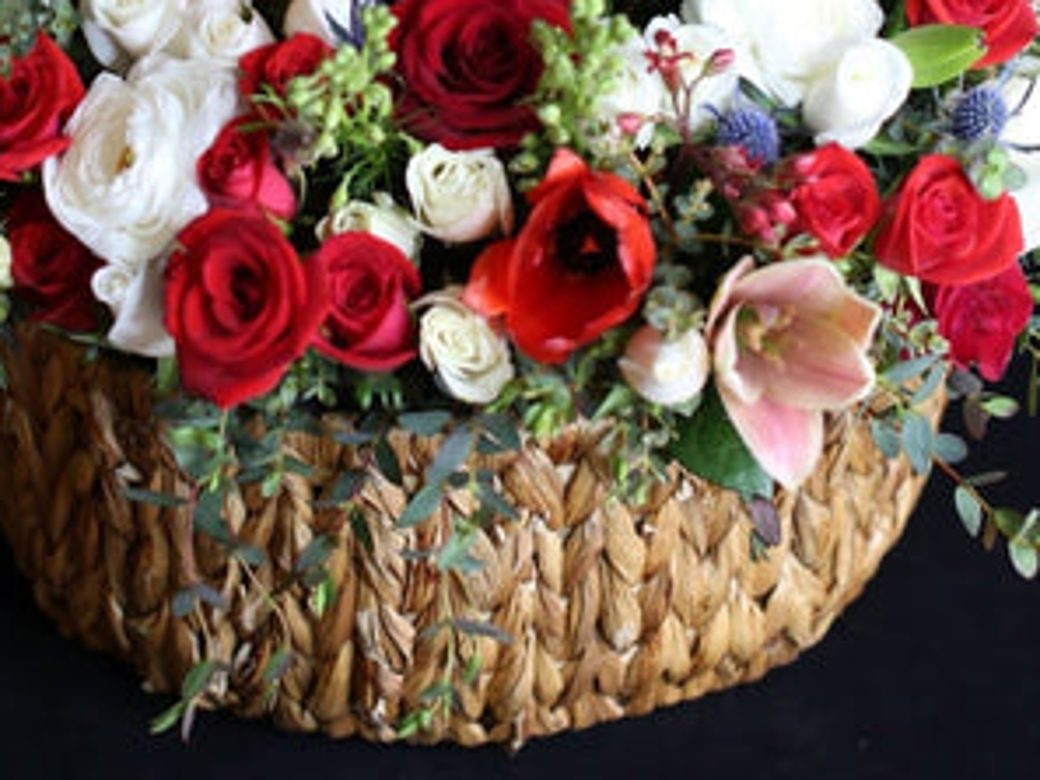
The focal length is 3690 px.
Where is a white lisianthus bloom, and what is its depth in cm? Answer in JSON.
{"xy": [138, 155], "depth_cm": 113.6}
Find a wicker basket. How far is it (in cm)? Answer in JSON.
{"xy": [565, 543], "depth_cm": 118.5}
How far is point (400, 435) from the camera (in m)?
1.142
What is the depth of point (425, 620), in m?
1.190
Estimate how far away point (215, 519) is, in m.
1.162
